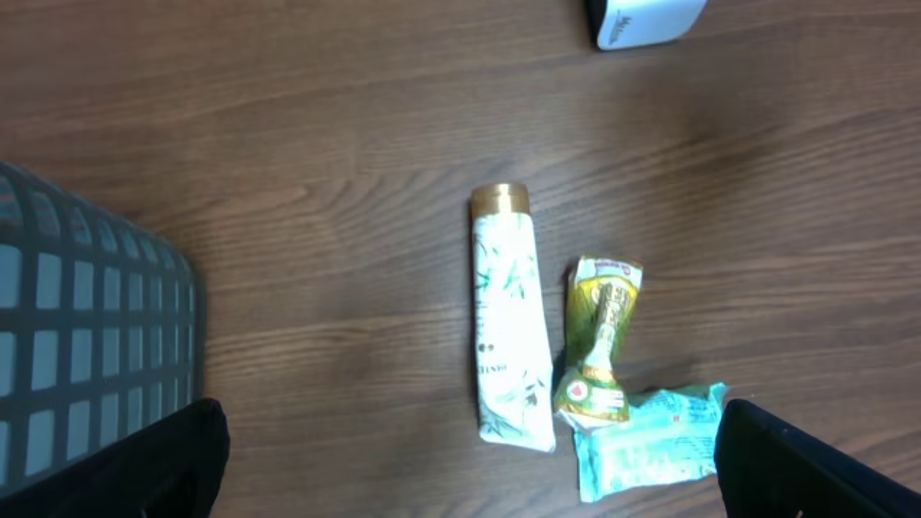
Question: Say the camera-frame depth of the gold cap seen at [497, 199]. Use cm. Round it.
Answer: 38 cm

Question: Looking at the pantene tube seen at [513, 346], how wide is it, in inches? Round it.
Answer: 2 in

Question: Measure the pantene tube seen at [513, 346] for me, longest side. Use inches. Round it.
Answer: 8 in

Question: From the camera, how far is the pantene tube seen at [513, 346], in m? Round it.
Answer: 0.36 m

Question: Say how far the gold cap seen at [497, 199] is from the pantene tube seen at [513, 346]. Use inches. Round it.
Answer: 5 in

